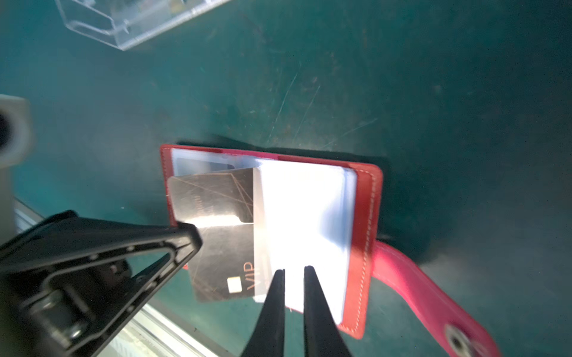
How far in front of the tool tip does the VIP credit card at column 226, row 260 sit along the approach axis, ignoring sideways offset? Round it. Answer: About 3 cm.
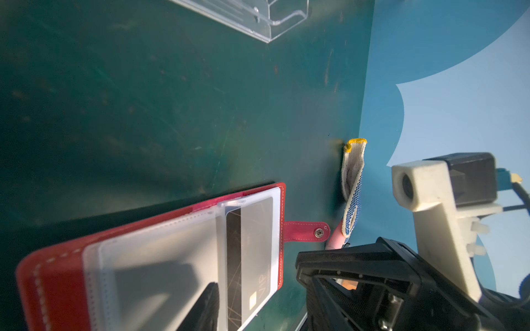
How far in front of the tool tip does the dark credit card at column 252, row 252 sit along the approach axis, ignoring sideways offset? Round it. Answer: About 4 cm.
